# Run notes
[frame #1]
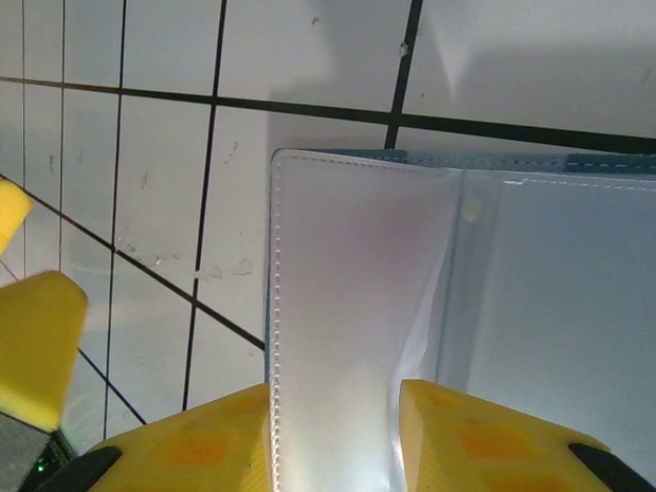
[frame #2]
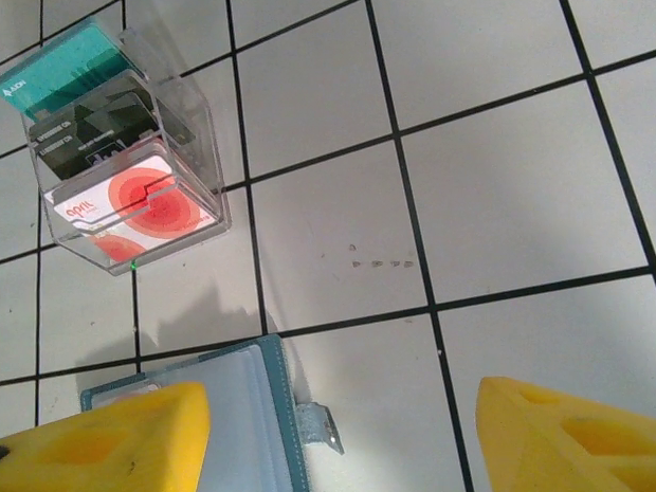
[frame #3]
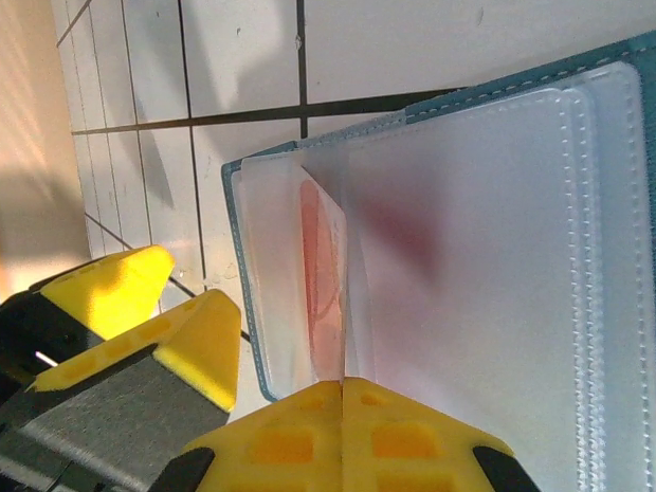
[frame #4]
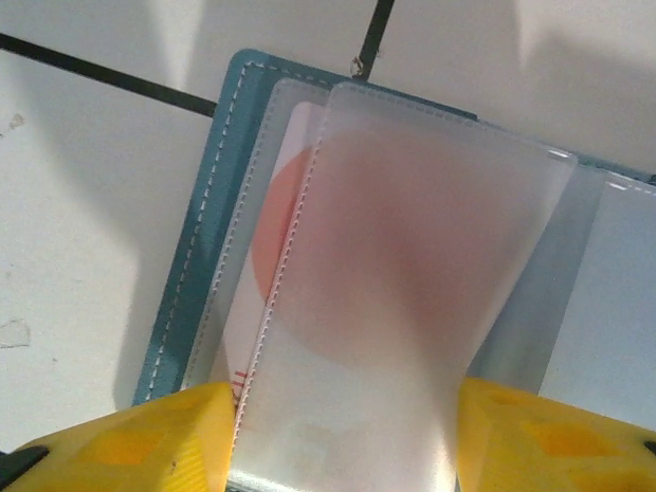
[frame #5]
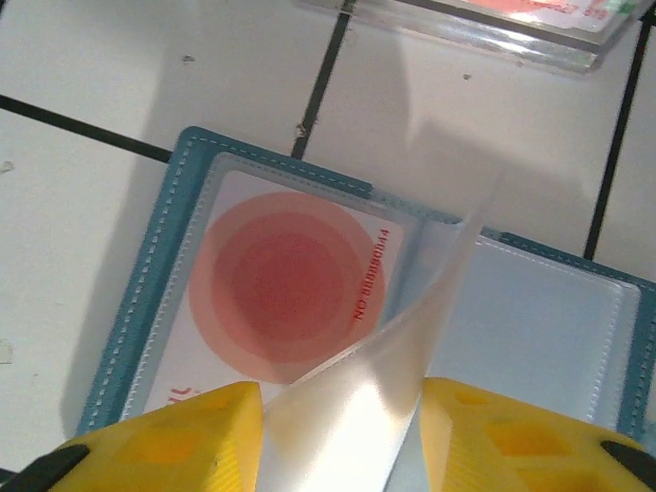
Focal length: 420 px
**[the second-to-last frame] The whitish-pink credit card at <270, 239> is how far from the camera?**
85 millimetres.

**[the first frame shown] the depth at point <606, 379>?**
97 millimetres.

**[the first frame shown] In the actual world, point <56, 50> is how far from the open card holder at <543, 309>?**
376 millimetres.

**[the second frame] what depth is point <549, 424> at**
67 millimetres.

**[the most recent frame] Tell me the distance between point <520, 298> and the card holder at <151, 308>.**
111 millimetres.

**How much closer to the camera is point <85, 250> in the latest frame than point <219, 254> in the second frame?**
149 millimetres.

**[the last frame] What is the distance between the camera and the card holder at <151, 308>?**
119 millimetres.

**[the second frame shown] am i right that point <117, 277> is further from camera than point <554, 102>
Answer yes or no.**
Yes.

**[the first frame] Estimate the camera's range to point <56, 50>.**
318 millimetres.

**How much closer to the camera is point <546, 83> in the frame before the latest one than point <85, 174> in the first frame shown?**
198 millimetres.

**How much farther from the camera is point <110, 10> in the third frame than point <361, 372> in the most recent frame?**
178 millimetres.

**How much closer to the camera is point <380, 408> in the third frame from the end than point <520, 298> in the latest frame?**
56 millimetres.

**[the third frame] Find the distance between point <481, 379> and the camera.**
96 millimetres.

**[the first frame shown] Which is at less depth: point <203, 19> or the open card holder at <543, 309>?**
The open card holder at <543, 309>.

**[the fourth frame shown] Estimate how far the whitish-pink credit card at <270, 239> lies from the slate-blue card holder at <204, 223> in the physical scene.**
23 millimetres.

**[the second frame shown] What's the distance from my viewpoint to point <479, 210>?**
215 millimetres.

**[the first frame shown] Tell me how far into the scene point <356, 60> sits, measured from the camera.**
140 millimetres.

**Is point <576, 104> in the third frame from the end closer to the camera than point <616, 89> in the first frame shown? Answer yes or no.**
Yes.

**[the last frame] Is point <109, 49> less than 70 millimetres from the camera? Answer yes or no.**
No.

